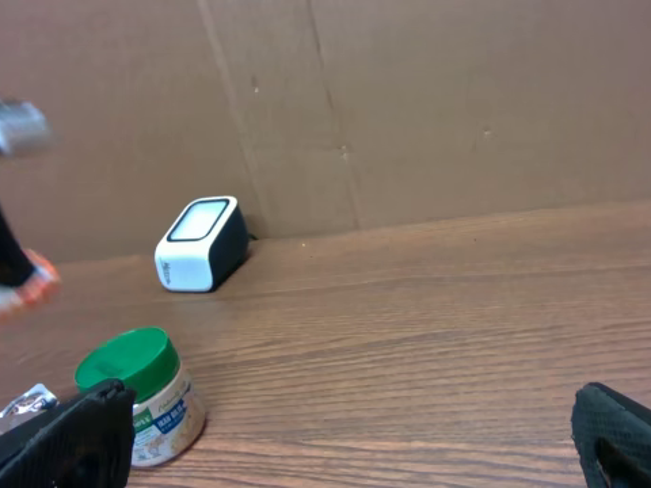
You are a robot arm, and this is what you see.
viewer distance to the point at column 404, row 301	45.7 cm.
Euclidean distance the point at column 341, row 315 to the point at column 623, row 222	35.0 cm.
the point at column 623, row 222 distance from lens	48.9 cm.
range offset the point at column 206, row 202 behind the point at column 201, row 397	24.2 cm.
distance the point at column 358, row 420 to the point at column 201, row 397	15.2 cm.
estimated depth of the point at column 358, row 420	33.1 cm.
